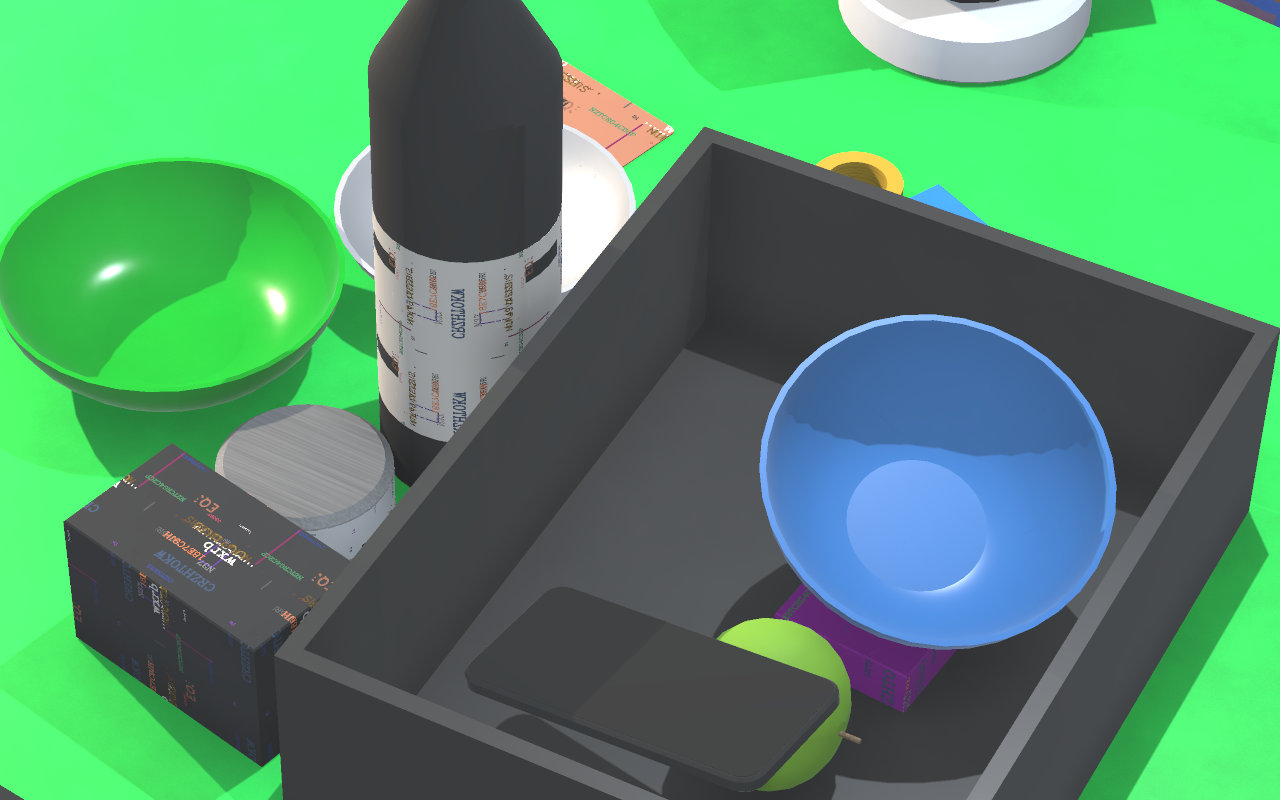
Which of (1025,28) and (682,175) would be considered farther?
(1025,28)

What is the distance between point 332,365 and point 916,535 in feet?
1.064

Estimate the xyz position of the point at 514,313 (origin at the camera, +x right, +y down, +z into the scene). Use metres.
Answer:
(-0.058, -0.040, 1.872)

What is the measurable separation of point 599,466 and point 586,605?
17.1cm

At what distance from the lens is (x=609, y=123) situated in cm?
215.7

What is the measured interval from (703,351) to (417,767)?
15.07 inches

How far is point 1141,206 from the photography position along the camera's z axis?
6.947 feet

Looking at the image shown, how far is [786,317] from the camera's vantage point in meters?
2.013

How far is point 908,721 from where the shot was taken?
72.78 inches

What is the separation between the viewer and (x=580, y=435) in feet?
6.346

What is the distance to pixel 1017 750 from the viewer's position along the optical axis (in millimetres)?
1681

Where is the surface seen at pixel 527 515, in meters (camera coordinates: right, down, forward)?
(-0.053, 0.054, 1.906)

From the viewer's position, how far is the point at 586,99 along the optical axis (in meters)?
2.171

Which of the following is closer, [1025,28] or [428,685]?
[428,685]

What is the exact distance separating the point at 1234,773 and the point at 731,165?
0.385 metres

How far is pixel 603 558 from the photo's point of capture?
1.920 metres
